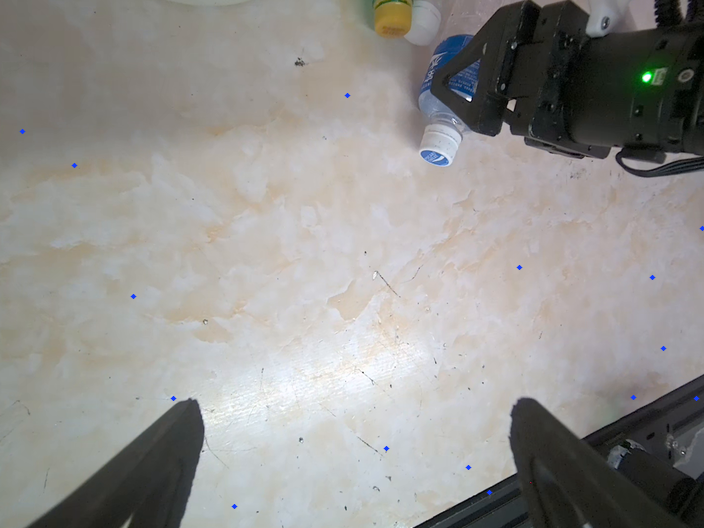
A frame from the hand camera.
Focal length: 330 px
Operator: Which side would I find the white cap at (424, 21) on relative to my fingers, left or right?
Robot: Right
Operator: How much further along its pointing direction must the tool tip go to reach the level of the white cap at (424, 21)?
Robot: 26.3 cm
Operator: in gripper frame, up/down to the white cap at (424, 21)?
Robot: Up 11.2 cm
